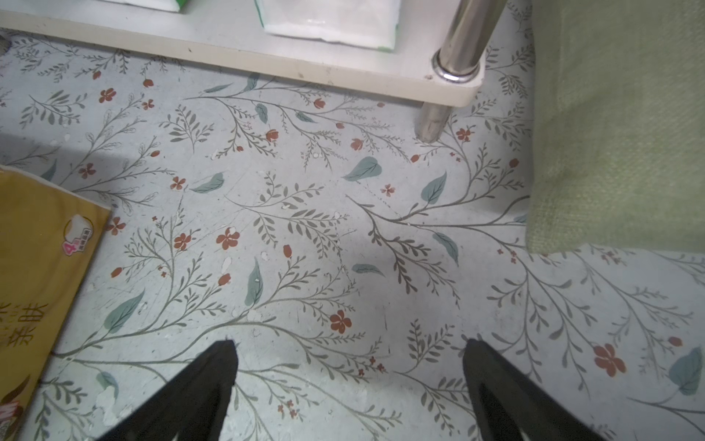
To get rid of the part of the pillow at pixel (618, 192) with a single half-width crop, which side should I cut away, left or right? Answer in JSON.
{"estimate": "right"}
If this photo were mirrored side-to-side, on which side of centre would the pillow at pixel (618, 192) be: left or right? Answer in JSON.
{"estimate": "left"}
